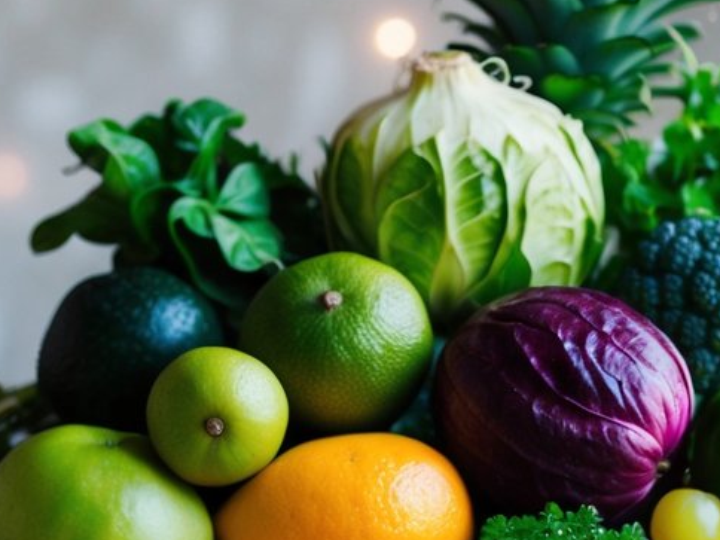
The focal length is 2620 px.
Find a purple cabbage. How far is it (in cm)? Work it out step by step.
Location: (563, 402)
Endpoints: (433, 387), (689, 420)
Span in pixels = sqrt((689 - 433)^2 + (420 - 387)^2) = 258 px
True span: about 8.1 cm
Depth = focal length * true span / span in pixels = 2620 * 8.1 / 258 = 82.3 cm
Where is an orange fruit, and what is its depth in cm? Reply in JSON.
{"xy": [347, 525], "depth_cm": 79.5}
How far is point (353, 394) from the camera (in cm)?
83.5
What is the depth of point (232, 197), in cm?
92.1
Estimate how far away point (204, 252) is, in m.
0.918
